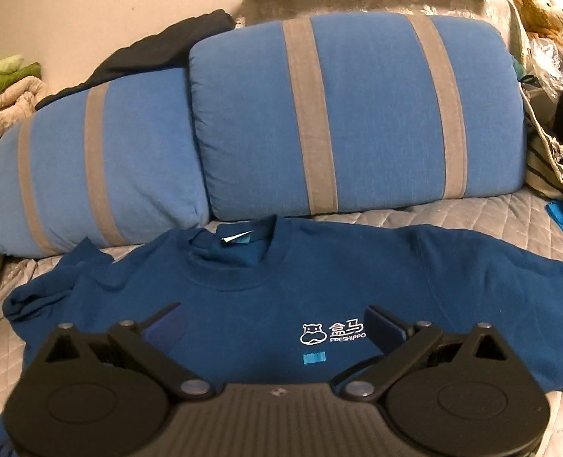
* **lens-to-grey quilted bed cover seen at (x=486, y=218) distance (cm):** 33.8
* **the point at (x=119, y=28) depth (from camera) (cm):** 57.8
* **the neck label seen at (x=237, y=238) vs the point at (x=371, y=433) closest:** point at (x=371, y=433)
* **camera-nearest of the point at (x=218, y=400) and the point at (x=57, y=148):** point at (x=218, y=400)
